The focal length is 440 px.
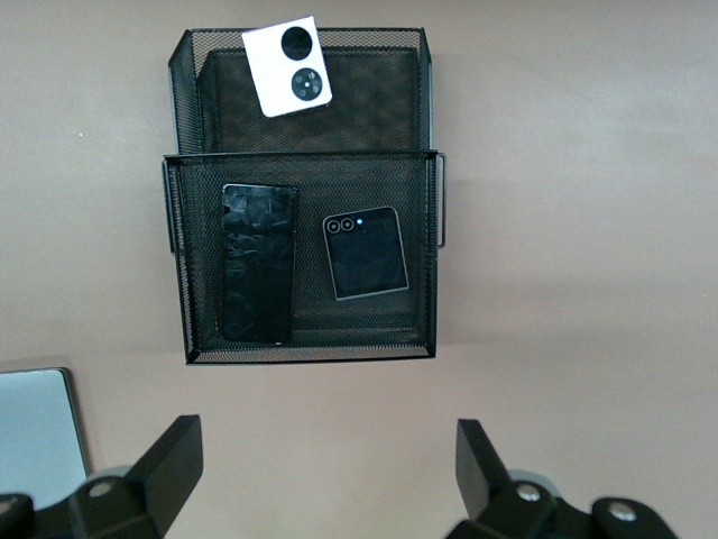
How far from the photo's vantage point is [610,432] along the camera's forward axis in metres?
0.625

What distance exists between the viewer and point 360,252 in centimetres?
41.7

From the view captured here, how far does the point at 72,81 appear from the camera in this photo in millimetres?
515

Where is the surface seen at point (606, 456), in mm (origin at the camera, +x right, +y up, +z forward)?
(360, -272, 632)

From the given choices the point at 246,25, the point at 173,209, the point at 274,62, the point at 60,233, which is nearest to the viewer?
the point at 173,209

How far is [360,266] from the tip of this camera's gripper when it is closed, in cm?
26.3

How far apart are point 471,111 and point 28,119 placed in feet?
1.775

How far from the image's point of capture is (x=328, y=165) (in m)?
0.414

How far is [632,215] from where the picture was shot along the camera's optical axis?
56.8 centimetres

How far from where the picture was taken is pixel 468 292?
58.1 cm

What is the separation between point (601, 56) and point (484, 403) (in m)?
0.476

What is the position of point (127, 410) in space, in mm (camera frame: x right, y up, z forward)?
(-323, -192, 594)

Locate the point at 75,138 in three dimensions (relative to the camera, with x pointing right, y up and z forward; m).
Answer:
(-0.351, 0.162, 0.527)

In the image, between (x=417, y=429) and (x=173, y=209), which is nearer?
(x=173, y=209)

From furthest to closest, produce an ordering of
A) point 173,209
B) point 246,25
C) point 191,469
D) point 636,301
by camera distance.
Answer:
point 636,301, point 246,25, point 173,209, point 191,469

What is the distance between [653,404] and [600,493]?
15.6 cm

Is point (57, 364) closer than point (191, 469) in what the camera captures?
No

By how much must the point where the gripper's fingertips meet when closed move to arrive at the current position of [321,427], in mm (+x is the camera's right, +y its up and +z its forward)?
(-46, -160, 446)

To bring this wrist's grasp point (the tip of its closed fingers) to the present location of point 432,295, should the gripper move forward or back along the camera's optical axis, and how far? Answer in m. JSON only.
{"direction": "forward", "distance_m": 0.262}

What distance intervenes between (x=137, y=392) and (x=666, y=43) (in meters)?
0.819

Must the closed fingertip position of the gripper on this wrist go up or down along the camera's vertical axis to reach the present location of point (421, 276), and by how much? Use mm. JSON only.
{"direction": "up", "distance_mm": 54}

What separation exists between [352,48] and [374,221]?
0.241 metres

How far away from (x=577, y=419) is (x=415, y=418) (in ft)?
0.768

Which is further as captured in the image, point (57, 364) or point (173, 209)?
point (57, 364)

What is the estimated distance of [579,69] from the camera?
533mm

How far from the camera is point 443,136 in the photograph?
54.3cm

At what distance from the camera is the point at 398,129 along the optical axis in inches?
21.15
